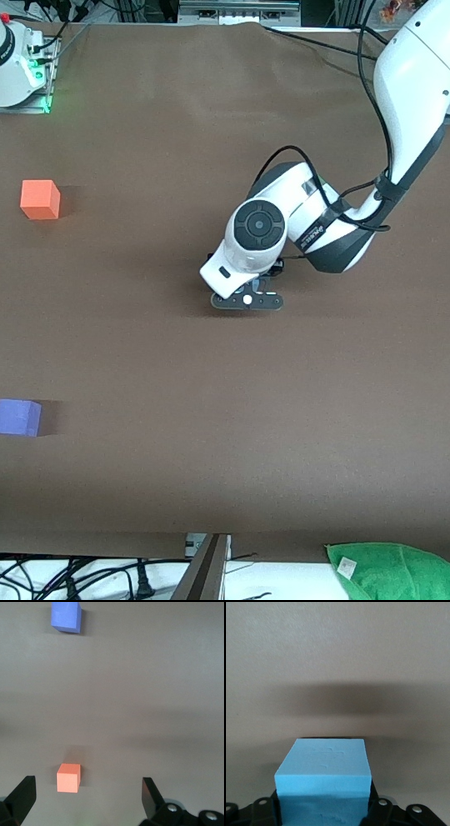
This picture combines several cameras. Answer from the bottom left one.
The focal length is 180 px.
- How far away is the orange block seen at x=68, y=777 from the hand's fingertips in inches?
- around 15.7 in
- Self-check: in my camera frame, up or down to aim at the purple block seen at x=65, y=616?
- up
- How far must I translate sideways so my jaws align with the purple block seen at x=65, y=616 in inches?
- left 2.9 in
